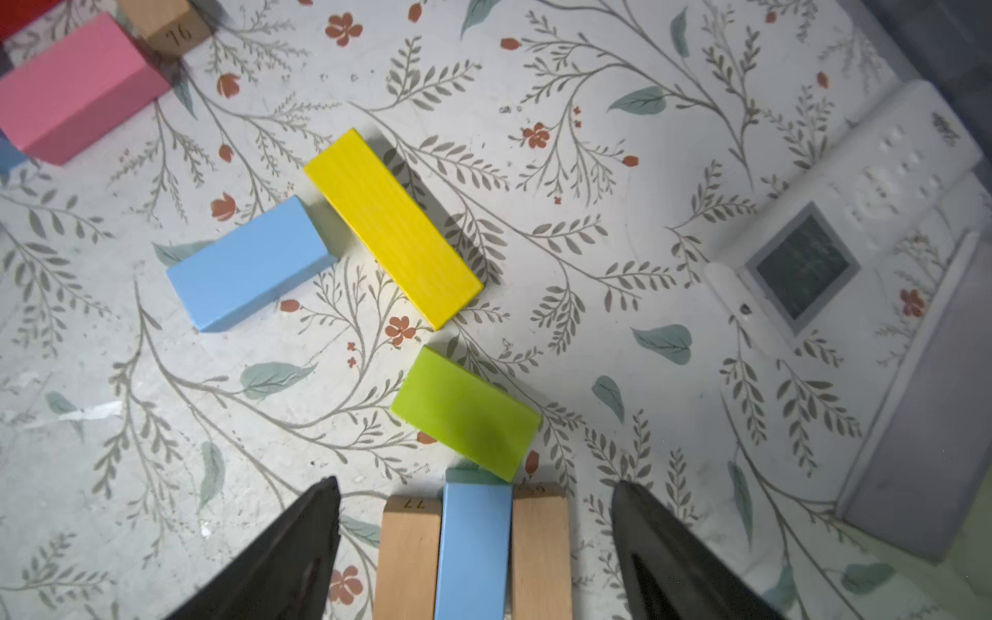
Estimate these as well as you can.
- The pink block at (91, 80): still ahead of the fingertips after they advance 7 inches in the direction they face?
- nope
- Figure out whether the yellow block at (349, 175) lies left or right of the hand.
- left
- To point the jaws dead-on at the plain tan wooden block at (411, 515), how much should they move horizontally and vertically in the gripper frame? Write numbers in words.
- one inch to the left; two inches down
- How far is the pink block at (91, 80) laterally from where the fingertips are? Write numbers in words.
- seven inches to the left
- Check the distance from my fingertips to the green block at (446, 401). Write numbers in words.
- two inches
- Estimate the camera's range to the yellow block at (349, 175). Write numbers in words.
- six inches
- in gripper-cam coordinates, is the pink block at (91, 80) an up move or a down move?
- up
